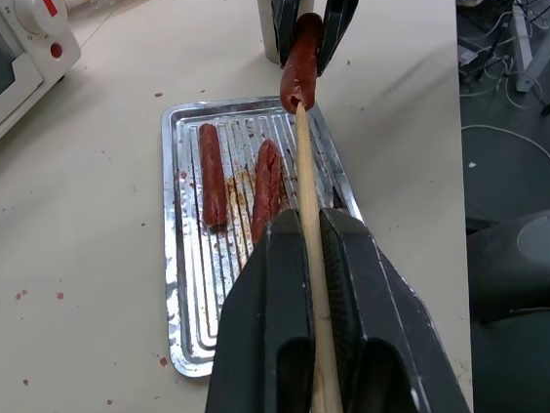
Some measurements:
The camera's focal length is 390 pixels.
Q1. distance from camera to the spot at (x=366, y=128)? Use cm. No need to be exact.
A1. 33 cm.

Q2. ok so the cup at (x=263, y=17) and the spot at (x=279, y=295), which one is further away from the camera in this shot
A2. The cup at (x=263, y=17).

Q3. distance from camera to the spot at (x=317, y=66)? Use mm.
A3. 185 mm.

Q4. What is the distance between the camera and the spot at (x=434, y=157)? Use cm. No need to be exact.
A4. 30 cm.

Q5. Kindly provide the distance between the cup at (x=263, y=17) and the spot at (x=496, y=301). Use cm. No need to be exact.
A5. 41 cm.

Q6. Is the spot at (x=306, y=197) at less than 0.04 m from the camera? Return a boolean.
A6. False

